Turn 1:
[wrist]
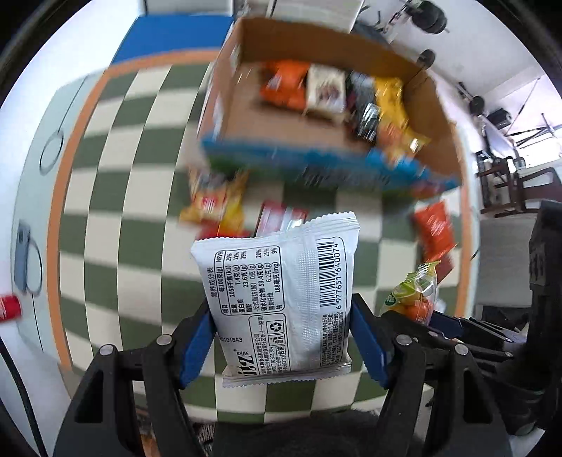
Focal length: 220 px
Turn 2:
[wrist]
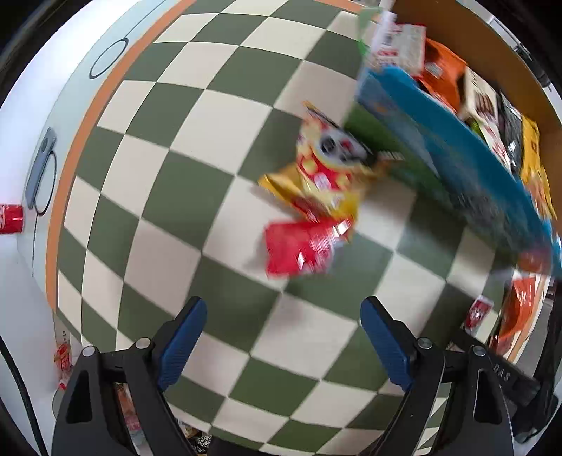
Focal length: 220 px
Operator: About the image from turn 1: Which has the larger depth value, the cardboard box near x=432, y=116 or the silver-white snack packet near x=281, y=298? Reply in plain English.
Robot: I think the cardboard box.
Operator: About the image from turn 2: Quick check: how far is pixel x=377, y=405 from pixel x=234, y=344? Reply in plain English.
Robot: 0.195 metres or so.
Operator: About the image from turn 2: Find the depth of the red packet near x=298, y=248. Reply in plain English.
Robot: The red packet near x=298, y=248 sits about 0.179 metres away.
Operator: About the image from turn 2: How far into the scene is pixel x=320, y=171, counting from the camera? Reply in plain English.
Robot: Looks like 0.176 metres.
